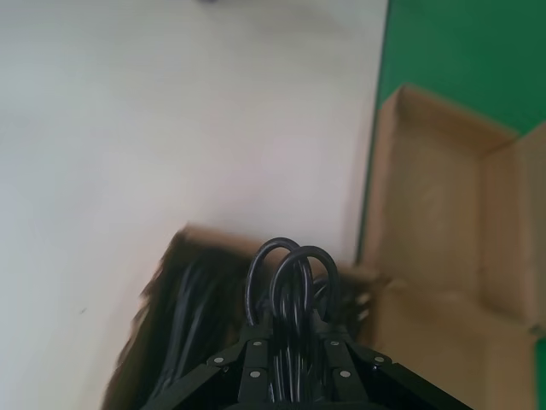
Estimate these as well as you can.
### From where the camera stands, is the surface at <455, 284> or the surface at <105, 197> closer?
surface at <105, 197>

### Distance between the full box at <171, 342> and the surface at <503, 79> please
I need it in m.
0.636

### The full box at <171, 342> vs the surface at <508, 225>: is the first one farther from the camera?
No

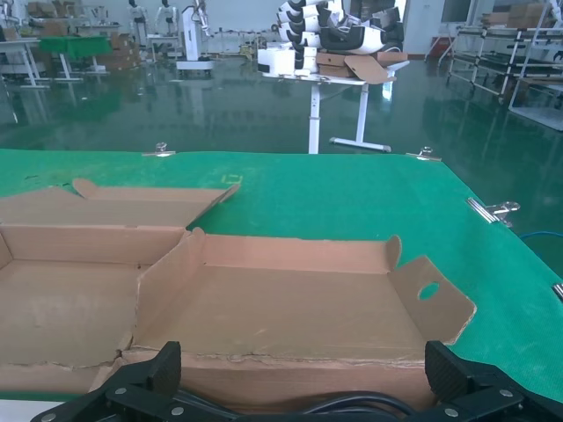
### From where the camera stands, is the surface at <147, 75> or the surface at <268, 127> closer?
surface at <268, 127>

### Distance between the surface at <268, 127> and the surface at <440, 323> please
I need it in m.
3.053

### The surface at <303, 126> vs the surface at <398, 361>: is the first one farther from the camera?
Yes

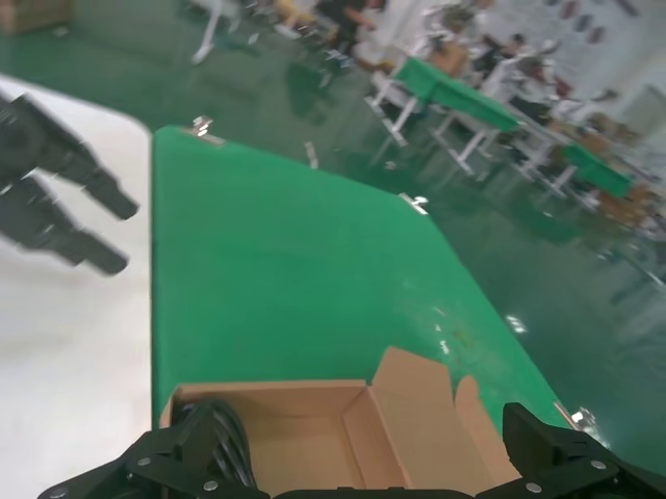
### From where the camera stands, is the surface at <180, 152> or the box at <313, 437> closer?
box at <313, 437>

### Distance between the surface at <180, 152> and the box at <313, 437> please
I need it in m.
0.470

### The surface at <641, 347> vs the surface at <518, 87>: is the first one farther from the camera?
No

